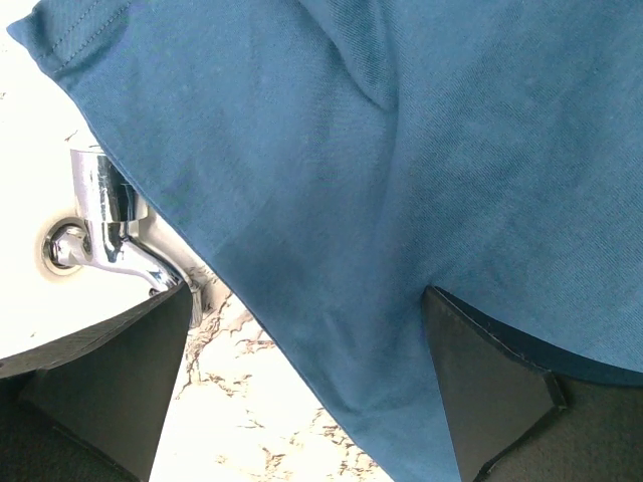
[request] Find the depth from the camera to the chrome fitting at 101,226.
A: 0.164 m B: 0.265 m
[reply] A
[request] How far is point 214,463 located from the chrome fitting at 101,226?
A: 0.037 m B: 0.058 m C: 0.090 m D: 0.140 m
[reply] D
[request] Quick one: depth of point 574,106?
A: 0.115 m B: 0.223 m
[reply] A
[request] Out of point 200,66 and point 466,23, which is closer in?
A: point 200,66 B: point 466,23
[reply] B
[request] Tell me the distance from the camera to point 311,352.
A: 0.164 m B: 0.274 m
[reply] A
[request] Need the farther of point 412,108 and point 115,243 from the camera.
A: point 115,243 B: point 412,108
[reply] A
